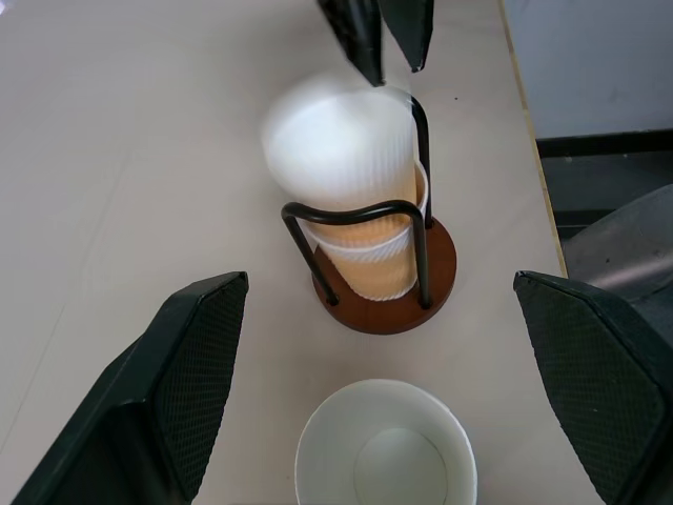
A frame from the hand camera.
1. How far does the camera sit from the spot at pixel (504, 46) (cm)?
38.0 centimeters
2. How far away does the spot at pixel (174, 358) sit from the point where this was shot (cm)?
6.4 centimeters
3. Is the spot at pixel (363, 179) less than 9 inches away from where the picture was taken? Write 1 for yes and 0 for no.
1
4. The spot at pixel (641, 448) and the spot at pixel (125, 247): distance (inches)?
14.8 inches
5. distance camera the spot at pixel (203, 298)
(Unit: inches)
3.1 inches
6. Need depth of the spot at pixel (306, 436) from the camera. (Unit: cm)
16.5 centimeters
